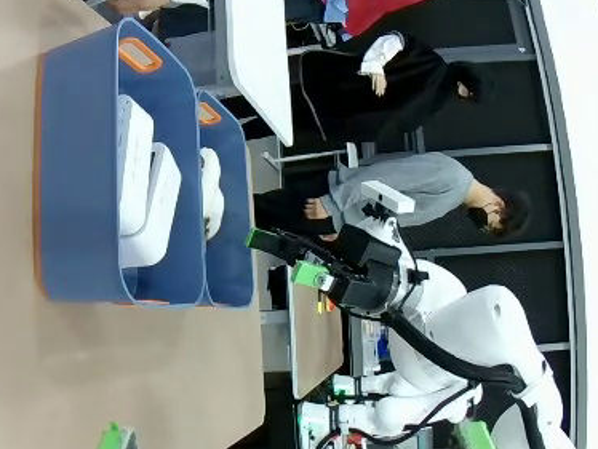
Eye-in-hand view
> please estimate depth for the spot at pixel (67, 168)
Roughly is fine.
approximately 49 centimeters
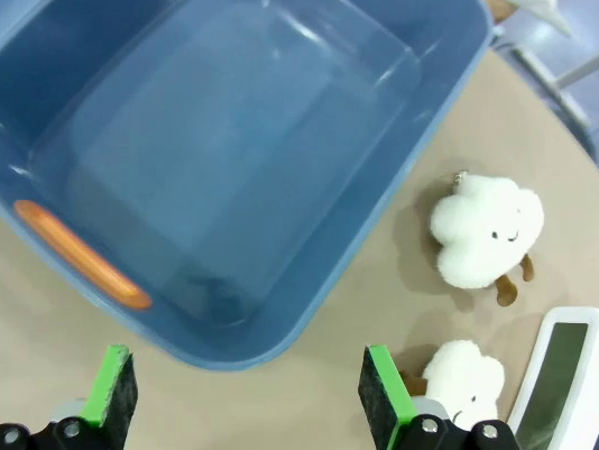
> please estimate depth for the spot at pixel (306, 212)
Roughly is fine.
approximately 27 centimeters
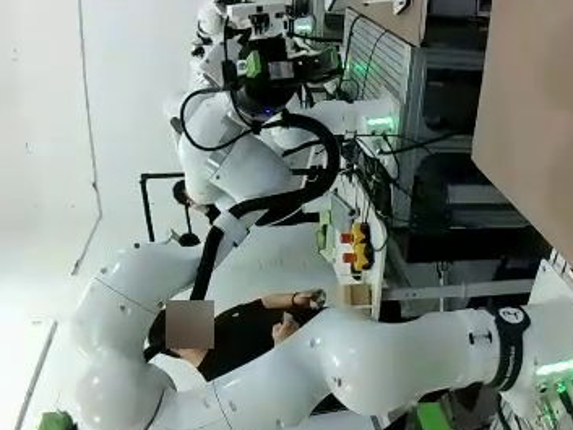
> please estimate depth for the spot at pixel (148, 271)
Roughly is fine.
approximately 81 centimeters
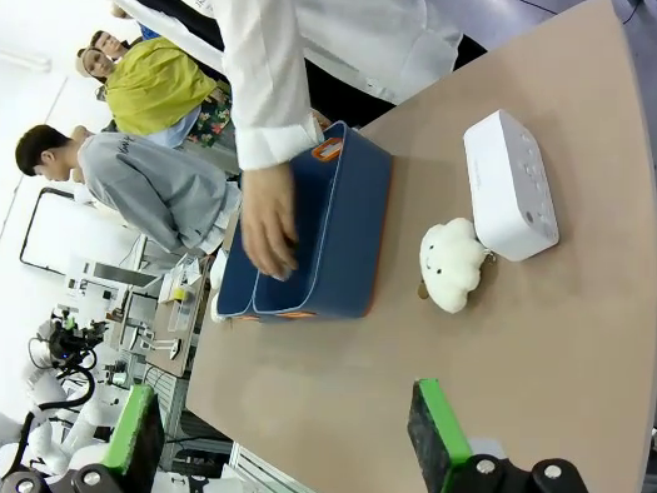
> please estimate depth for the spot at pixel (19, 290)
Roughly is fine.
approximately 415 centimeters
